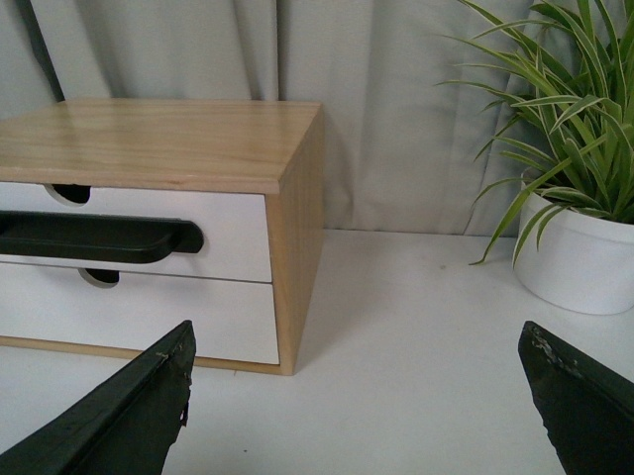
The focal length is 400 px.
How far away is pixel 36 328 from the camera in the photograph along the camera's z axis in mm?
398

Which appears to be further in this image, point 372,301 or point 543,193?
point 372,301

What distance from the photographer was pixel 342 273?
1.763 feet

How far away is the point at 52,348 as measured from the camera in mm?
413

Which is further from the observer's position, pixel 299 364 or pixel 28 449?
pixel 299 364

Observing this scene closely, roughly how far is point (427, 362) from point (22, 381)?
40.3cm

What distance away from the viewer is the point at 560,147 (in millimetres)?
423

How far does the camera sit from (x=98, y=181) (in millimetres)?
298

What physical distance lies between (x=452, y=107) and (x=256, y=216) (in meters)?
0.34

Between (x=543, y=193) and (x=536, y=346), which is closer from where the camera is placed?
(x=536, y=346)

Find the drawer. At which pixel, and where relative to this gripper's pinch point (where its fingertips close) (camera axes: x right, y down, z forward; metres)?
(233, 233), offset (-0.072, -0.030, 0.202)

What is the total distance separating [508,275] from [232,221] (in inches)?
15.72

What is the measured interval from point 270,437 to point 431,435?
0.14 meters

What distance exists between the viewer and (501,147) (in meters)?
0.52

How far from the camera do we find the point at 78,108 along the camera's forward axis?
0.50 meters

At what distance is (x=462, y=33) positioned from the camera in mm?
463

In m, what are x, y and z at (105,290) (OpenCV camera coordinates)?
(-0.191, 0.044, 0.354)

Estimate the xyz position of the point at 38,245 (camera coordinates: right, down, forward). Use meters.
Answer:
(-0.209, 0.003, 0.293)
